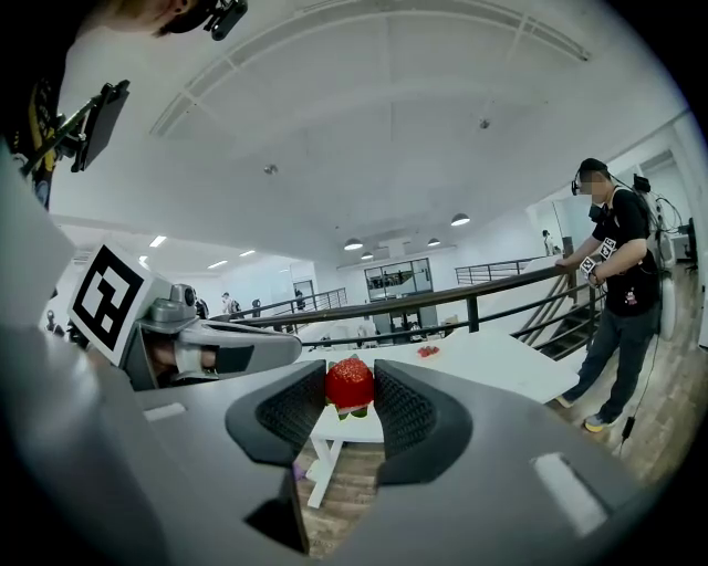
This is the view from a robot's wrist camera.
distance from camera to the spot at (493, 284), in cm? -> 89.8cm
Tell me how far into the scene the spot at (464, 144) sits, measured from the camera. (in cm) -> 259.6cm
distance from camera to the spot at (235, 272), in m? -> 6.533m
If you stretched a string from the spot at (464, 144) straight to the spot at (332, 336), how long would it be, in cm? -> 887.8cm
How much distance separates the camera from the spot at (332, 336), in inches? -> 328.4in
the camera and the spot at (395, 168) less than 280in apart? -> yes
